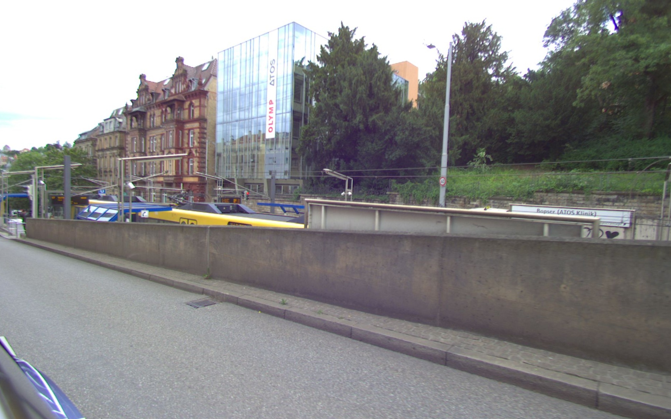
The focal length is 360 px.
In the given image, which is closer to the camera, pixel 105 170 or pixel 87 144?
pixel 105 170

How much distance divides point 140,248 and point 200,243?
3.25 meters

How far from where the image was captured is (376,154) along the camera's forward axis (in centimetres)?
2788

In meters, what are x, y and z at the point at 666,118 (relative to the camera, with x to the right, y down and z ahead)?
(22.79, -6.06, 24.80)

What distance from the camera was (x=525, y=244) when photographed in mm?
3510

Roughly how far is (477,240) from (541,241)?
587mm

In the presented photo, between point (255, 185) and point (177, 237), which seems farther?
point (255, 185)

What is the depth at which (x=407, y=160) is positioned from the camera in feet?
89.4

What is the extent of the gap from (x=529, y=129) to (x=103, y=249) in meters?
26.5

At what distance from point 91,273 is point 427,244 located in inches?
351

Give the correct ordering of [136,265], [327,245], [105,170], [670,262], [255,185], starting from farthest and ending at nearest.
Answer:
[105,170] > [255,185] > [136,265] > [327,245] > [670,262]

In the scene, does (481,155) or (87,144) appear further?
(87,144)

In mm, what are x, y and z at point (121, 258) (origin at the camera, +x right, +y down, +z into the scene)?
(-6301, 1393, 10526)

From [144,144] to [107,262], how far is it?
177ft

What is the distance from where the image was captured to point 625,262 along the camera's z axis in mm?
2991

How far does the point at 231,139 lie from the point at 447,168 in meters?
23.9

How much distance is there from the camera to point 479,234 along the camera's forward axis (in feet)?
12.4

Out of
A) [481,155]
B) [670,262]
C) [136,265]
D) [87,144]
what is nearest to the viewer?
[670,262]

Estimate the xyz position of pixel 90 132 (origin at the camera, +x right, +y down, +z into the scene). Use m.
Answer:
(-52.36, -16.01, 76.48)

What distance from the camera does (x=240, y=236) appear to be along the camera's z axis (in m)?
6.56

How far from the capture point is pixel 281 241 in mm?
5841

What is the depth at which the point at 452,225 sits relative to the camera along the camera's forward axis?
13.9 ft

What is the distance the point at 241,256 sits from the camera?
6461 millimetres
